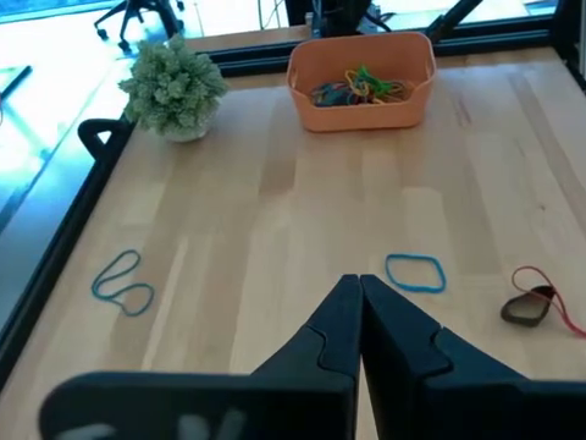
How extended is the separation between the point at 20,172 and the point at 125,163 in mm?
1966

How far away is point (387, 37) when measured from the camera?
59.3cm

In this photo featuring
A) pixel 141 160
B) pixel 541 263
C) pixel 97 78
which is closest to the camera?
pixel 541 263

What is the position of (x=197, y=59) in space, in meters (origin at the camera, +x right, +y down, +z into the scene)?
(-0.134, -0.226, 0.563)

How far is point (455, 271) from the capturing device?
0.41m

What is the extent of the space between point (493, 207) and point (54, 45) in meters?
3.66

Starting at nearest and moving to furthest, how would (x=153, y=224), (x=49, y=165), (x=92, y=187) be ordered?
(x=153, y=224), (x=92, y=187), (x=49, y=165)

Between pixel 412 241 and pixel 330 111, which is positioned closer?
pixel 412 241

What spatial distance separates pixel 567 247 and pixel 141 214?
521 millimetres

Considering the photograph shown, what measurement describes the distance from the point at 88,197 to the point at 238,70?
0.35 meters

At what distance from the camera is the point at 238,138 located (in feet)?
2.03

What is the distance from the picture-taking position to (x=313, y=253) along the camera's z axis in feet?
1.51

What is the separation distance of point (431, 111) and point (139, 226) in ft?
1.47

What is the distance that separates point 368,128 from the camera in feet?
1.88

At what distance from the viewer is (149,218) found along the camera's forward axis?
21.30 inches

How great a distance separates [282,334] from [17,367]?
0.29 metres

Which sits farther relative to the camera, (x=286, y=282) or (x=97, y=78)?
(x=97, y=78)

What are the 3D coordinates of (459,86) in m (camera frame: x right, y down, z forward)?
(0.264, -0.211, 0.614)

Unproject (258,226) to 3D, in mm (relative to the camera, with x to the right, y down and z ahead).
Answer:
(-43, 9, 500)

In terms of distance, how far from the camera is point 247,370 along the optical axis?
38.5 cm

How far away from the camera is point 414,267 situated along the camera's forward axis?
0.42 m

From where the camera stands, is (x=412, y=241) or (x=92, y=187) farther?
(x=92, y=187)

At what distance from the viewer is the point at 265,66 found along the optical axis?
0.72 m
